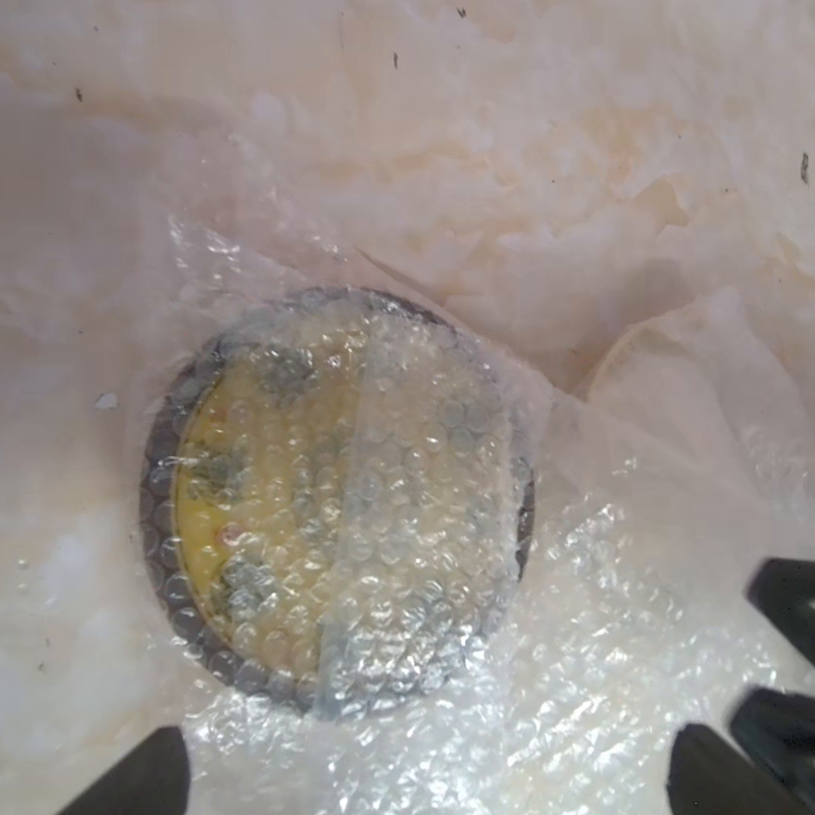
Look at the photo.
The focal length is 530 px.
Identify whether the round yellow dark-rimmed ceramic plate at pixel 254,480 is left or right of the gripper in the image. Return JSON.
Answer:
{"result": "left"}
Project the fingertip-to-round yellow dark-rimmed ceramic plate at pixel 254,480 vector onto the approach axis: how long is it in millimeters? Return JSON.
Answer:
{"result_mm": 113}
